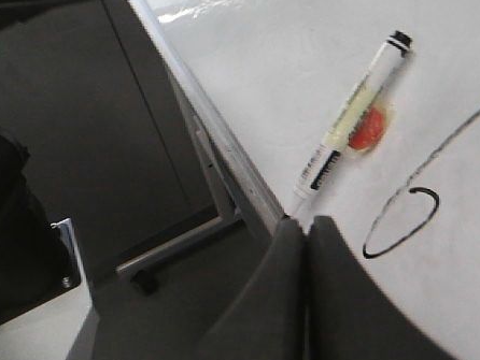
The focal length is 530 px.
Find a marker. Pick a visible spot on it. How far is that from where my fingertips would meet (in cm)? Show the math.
Where the fingertips would meet: pixel (309, 258), depth ~ 11.7 cm
Marker: pixel (390, 57), depth ~ 32.2 cm
Ahead = object depth - fingertip depth = 32.2 - 11.7 = 20.5 cm
Right of the fingertips ~ 5.0 cm
Down from the fingertips ~ -6.7 cm
Distance = sqrt(ahead**2 + right**2 + down**2) = sqrt(20.5**2 + 5.0**2 + (-6.7)**2) = 22.1 cm
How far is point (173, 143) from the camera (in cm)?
122.2
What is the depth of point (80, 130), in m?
1.09
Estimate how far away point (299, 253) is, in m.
0.09
